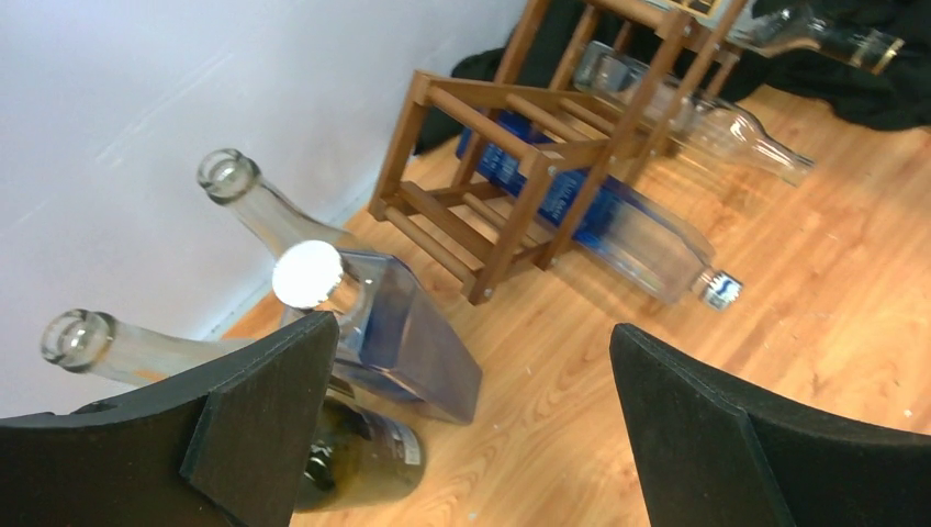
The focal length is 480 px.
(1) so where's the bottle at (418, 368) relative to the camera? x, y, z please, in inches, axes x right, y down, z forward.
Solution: (-1.3, 2.4, 11.4)
